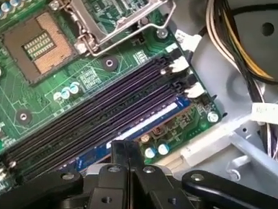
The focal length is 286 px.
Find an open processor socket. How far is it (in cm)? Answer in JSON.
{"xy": [39, 43], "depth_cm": 20.3}
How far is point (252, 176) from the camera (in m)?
0.221
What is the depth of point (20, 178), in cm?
20.2
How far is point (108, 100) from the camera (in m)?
0.202
